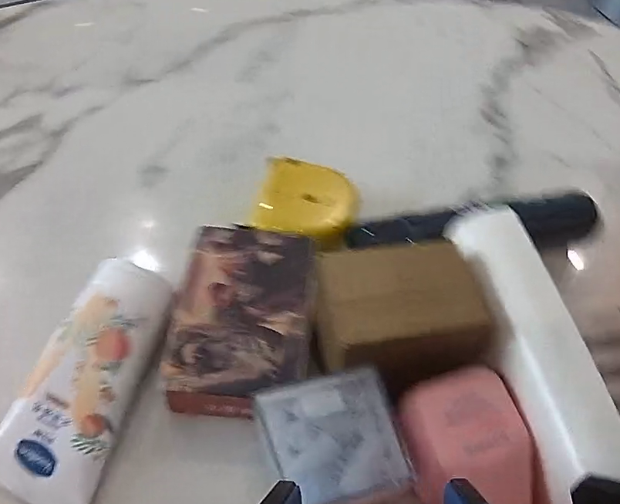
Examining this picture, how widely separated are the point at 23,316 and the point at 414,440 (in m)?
0.194

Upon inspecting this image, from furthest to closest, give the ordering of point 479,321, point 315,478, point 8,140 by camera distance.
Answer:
1. point 8,140
2. point 479,321
3. point 315,478

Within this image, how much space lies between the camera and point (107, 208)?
305mm

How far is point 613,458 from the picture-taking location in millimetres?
168

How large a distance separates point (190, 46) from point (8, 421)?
303mm

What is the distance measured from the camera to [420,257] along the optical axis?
218mm

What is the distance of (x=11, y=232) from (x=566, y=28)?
501mm

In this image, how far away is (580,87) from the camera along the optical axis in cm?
42.4

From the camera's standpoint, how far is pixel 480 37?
1.494 feet

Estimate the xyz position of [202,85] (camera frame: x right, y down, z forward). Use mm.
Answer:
(-74, -115, 380)

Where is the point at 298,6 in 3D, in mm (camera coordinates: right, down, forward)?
(-14, -211, 462)

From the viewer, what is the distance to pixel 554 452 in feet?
0.596

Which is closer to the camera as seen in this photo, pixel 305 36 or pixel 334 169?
pixel 334 169

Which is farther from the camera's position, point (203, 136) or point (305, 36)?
point (305, 36)

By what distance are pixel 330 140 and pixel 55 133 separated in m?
0.178

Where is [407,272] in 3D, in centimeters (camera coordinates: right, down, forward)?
(3.6, 0.8, 21.3)

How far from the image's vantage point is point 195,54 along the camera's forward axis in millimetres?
406

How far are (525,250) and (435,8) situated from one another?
34.4cm

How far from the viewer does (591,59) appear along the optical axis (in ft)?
1.513

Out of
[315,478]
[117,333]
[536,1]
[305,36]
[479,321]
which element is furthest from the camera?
[536,1]

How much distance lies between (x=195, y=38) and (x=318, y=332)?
295 millimetres

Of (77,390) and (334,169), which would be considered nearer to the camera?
(77,390)

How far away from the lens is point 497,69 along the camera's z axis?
0.423 m
